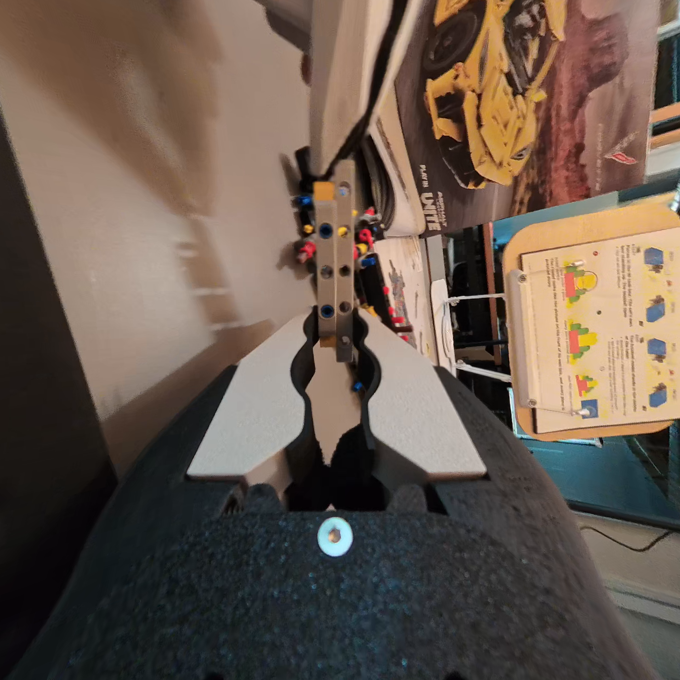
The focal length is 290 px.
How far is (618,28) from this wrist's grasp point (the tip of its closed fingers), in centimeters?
44.5

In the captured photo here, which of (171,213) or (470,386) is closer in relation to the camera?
(171,213)

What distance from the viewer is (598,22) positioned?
0.979 feet

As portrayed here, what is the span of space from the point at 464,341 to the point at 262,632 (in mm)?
2059

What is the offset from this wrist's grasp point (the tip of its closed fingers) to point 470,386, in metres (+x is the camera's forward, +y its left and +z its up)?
(2.264, -1.103, -0.413)

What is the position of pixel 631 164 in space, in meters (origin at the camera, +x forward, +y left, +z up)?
(0.334, -0.341, 0.205)

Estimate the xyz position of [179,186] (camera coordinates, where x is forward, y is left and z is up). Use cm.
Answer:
(11.3, 6.4, 6.1)

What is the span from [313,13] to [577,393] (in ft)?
1.81

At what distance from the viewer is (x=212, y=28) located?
13.3 cm

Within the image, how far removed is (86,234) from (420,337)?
37.5 cm

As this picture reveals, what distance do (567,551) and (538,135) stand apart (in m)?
0.47

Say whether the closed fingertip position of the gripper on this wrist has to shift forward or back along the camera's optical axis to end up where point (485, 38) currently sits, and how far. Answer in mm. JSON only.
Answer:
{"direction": "forward", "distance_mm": 182}

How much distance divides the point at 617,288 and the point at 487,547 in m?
0.55

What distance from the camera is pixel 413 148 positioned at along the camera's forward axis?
1.342ft

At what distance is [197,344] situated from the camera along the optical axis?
11.5cm

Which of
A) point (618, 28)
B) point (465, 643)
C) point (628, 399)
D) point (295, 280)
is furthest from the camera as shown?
point (628, 399)

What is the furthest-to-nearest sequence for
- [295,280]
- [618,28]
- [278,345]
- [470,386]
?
[470,386] → [618,28] → [295,280] → [278,345]

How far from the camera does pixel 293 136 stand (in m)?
0.18

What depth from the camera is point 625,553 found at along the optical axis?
3.51m

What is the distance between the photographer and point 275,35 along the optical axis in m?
0.17

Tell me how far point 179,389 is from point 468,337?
2066 millimetres

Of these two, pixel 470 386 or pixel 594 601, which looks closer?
pixel 594 601

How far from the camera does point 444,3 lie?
335 millimetres

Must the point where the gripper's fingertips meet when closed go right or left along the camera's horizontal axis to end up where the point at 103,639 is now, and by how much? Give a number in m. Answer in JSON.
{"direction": "left", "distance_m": 0.032}

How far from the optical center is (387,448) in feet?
0.23

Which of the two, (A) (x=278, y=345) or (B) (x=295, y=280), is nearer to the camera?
(A) (x=278, y=345)

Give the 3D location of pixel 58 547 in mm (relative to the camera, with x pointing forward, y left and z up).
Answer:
(62, 61, -45)
